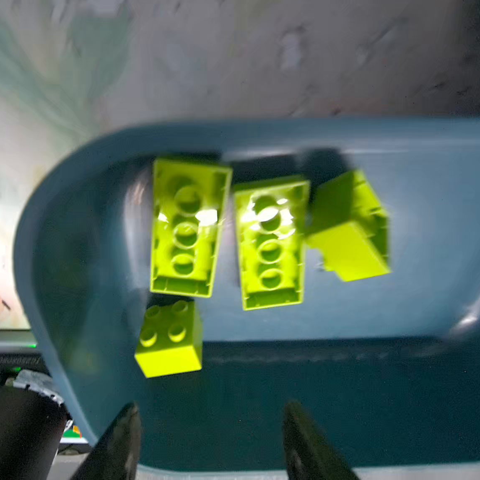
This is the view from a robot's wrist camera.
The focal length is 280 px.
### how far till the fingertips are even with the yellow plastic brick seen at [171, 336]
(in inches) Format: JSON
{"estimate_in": 1.9}

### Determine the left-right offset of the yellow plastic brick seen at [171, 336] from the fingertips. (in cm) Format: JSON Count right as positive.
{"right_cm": -1.8}

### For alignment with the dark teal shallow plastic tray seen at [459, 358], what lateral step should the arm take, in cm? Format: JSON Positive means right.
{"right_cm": 16.1}

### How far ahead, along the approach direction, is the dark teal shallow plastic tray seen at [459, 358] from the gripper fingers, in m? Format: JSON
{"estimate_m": 0.068}

